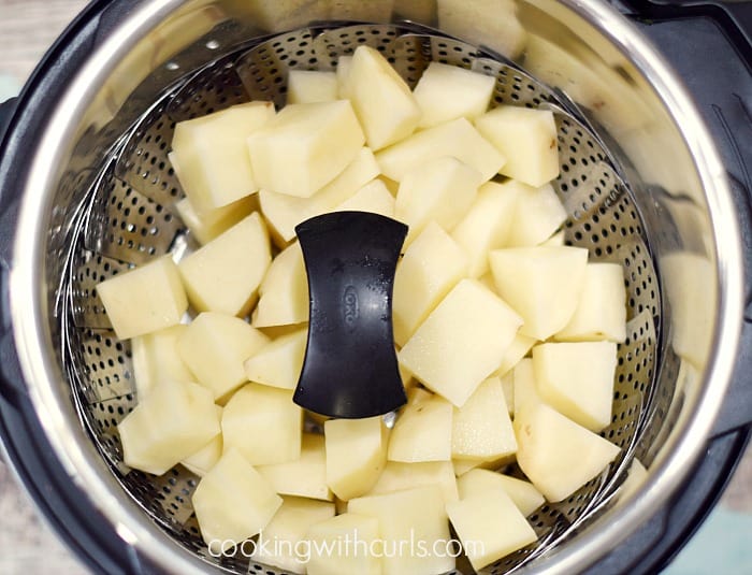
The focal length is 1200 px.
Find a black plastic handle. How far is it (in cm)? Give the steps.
Location: (351, 315)
Endpoints: (349, 416), (351, 212)
Size in the image = √((351 - 349)² + (416 - 212)²) = 204 px
Physical size ≈ 7.0 cm
Distance = focal length × physical size / size in the image = 1200 × 7.0 / 204 = 41.2 cm
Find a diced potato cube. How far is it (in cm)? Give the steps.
Location: (461, 341)
Endpoints: (425, 385), (497, 297)
Size in the image = √((497 - 425)² + (385 - 297)²) = 114 px
Physical size ≈ 4.0 cm
Distance = focal length × physical size / size in the image = 1200 × 4.0 / 114 = 42.1 cm
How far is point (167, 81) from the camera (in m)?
0.422
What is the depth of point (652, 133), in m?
0.402
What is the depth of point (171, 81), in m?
0.424
